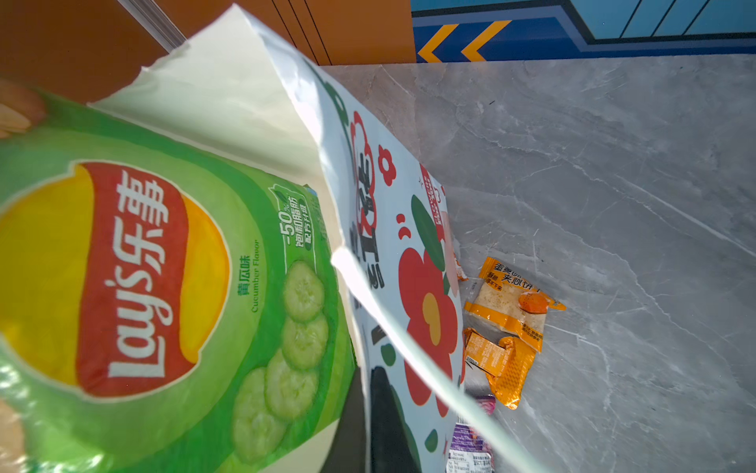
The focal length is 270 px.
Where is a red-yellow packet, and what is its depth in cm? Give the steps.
Location: (508, 294)
Edges: (500, 328), (527, 281)
Size in the image = sqrt((527 - 500)**2 + (328 - 281)**2) = 54 px
True size ~ 6.2 cm
Distance = focal length * true size / size in the image = 270 * 6.2 / 54 = 31.0 cm
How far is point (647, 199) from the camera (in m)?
0.340
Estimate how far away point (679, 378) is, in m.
0.278
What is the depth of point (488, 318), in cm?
33.2
